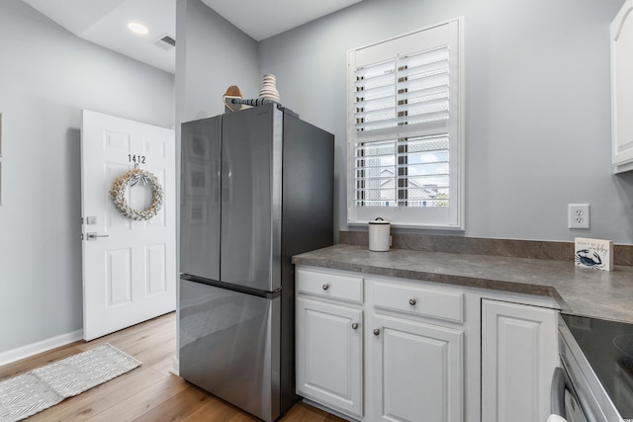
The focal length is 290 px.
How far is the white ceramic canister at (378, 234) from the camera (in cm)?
183.1
